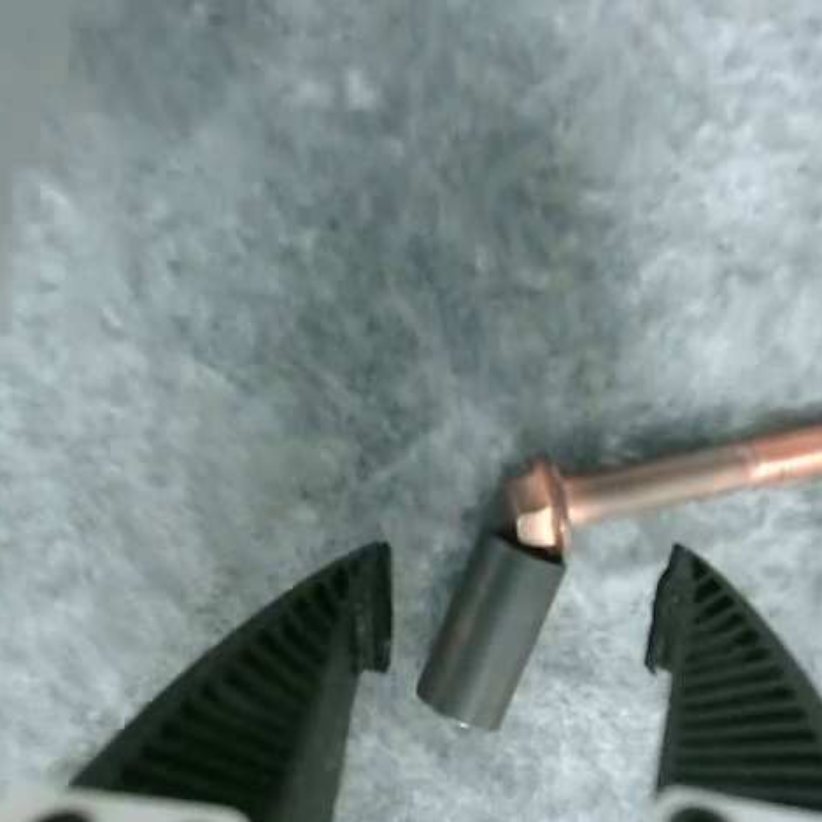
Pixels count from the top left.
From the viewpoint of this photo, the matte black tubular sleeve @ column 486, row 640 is 14 centimeters away.
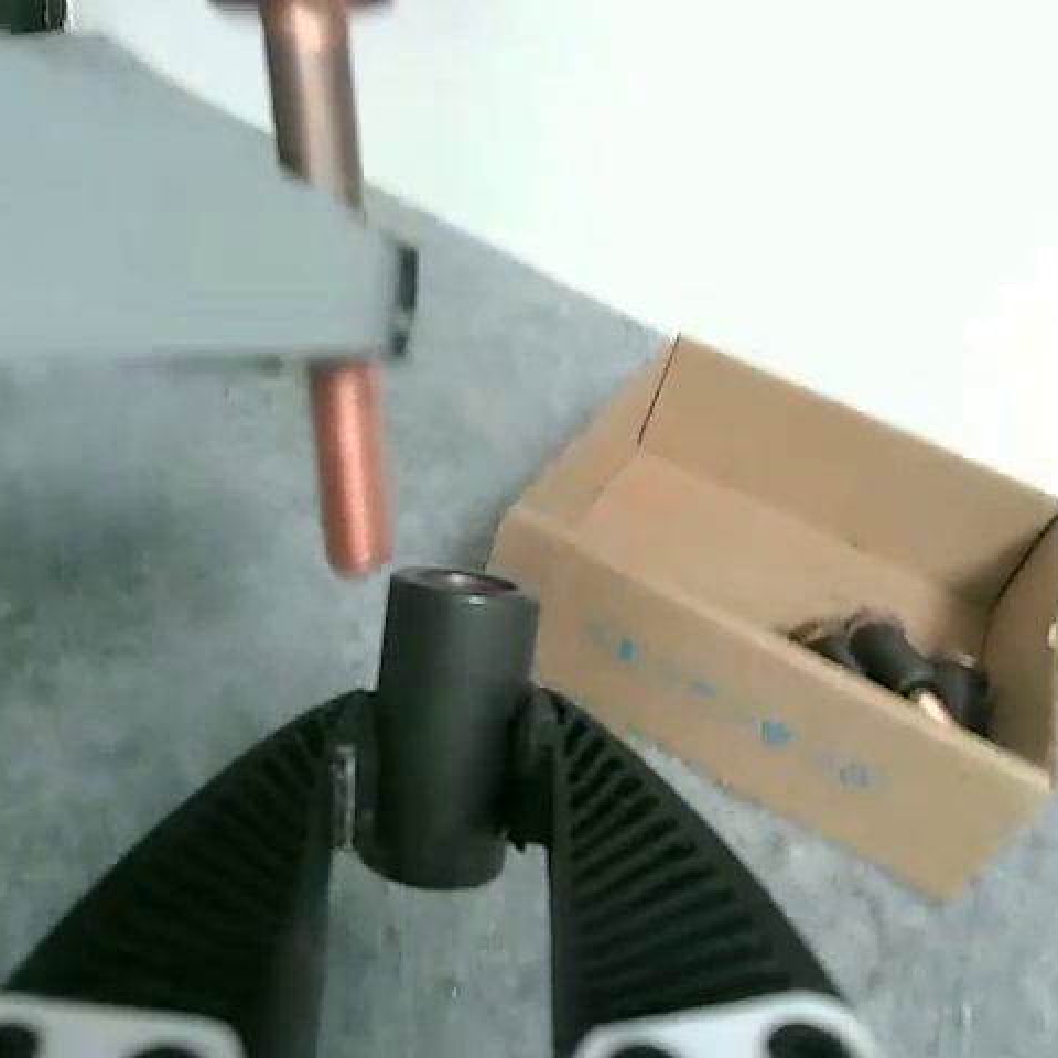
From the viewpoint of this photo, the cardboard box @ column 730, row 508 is 39 centimeters away.
